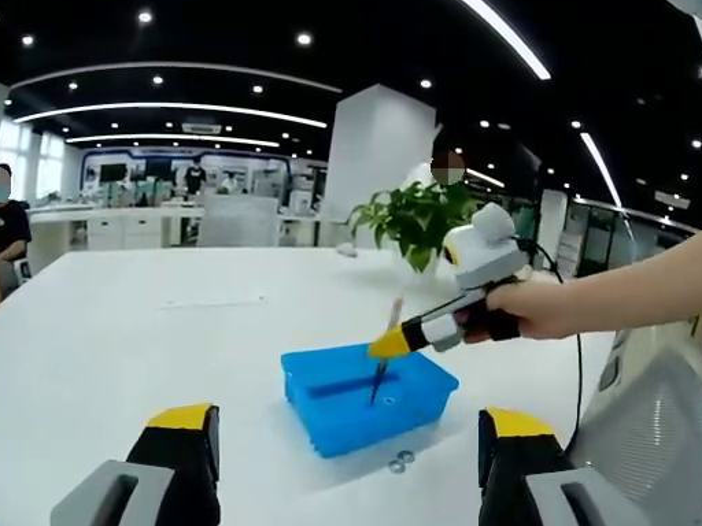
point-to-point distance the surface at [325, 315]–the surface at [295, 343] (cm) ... 13
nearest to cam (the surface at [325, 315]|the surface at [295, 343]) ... surface at [295, 343]
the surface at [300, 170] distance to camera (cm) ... 486
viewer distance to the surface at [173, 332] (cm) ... 39
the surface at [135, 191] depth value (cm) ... 378
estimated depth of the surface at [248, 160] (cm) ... 462
